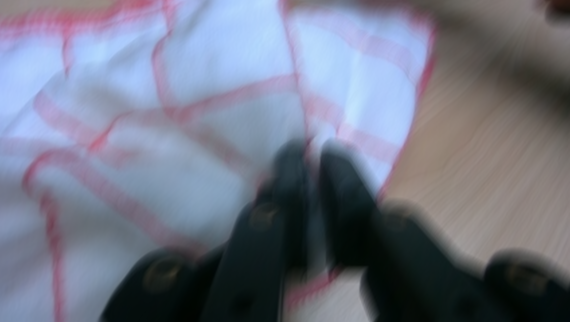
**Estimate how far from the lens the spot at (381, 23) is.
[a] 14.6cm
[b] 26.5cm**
a

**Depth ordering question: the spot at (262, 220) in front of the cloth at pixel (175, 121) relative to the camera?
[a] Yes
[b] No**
a

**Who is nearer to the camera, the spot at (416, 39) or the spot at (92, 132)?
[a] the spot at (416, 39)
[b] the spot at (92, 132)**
b

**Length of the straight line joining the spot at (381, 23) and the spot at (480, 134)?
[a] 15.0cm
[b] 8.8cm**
b

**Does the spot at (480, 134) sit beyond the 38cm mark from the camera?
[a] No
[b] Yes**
a

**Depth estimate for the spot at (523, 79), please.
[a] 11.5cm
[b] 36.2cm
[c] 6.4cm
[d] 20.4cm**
d

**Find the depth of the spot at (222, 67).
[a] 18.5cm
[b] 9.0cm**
b

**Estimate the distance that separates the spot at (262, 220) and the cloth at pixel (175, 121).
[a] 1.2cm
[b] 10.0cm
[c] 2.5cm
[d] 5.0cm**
d

